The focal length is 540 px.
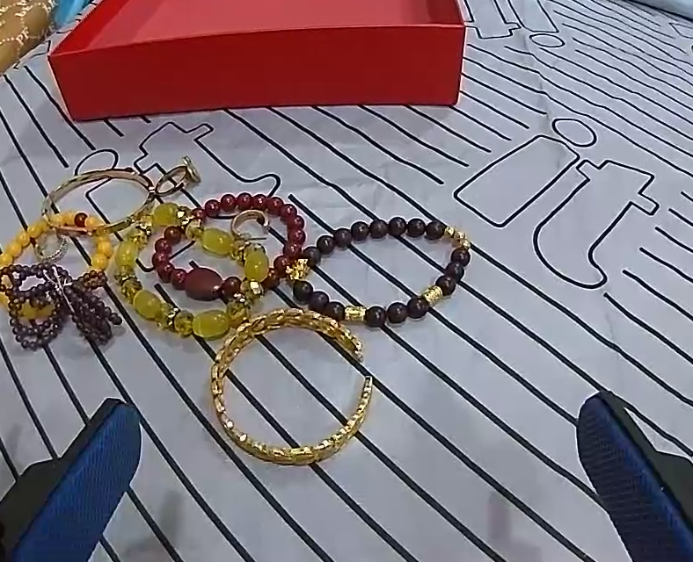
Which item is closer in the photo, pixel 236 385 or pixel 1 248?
pixel 236 385

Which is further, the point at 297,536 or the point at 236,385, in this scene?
the point at 236,385

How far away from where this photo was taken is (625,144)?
269 millimetres

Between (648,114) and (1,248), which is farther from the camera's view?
(648,114)

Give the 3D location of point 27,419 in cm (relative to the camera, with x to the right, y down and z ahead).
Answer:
(-12.4, 5.5, 18.2)

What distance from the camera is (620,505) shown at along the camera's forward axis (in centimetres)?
9.3

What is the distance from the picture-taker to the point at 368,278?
22.0 centimetres

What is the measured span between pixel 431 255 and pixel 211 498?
0.426 ft

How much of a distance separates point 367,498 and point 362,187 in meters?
0.143

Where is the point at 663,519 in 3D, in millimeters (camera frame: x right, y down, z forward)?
(52, 40, 73)

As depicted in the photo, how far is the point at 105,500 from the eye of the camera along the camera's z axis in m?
0.097

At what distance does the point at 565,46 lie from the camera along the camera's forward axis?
13.44 inches

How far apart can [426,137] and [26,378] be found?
8.77 inches

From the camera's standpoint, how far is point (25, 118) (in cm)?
31.2

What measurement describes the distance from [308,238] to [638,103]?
22.8cm

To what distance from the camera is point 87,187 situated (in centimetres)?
26.4

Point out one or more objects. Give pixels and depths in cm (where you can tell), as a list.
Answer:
- striped bedsheet [666,366]: 18.4 cm
- red box [270,85]: 28.3 cm
- gold bangle [292,388]
- dark bead bracelet [389,274]
- purple bead bracelet [59,300]

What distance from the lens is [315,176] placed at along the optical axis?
258 millimetres
